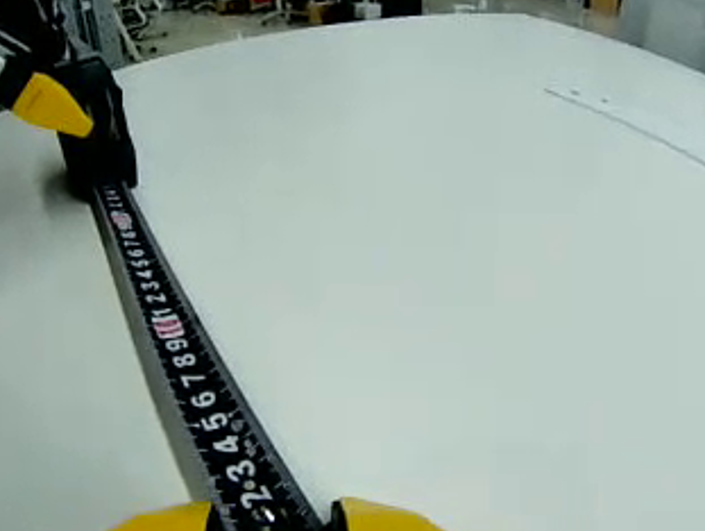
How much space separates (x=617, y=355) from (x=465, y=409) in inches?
2.95

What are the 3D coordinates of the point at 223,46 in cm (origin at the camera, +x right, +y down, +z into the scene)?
(-17.8, -32.1, 62.8)

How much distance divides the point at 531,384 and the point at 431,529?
89 millimetres

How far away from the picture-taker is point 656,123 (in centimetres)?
40.6

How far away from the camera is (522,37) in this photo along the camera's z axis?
710 mm

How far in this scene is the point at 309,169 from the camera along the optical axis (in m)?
0.30

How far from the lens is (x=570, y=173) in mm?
301

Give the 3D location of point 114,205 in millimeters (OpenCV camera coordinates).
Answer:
(-136, -36, 250)

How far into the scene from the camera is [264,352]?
0.17m

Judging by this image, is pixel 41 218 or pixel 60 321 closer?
pixel 60 321

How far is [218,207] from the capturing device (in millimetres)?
261

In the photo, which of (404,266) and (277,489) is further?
(404,266)

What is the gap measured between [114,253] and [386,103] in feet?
0.88

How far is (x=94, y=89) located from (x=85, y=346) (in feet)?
0.57

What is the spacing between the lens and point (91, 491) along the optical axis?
12.4cm

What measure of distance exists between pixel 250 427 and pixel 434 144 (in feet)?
0.82

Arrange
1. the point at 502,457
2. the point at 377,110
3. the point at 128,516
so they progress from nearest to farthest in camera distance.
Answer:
1. the point at 128,516
2. the point at 502,457
3. the point at 377,110

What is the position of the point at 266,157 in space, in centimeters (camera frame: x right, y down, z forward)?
(-5.6, -7.2, 31.1)

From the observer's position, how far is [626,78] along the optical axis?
555mm

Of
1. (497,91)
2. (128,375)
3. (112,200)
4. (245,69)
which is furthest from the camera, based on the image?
(245,69)

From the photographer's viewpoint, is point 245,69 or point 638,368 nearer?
point 638,368

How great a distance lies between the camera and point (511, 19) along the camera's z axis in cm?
88.7

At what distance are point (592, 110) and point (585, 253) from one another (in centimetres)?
26.8
